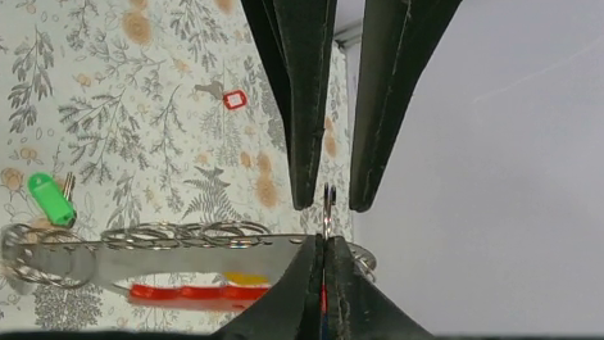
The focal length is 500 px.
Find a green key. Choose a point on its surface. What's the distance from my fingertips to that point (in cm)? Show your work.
Where the fingertips would meet: pixel (326, 245), depth ≈ 14.9 cm
Green key: pixel (50, 198), depth ≈ 42.8 cm
Ahead = object depth - fingertip depth = 42.8 - 14.9 = 27.9 cm
Right of the fingertips ≈ -23.8 cm
Down from the fingertips ≈ -0.5 cm
Distance = √(ahead² + right² + down²) = √(27.9² + (-23.8)² + (-0.5)²) = 36.7 cm
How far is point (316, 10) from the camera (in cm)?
11.5
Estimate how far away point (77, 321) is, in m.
0.427
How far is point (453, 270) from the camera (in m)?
0.784
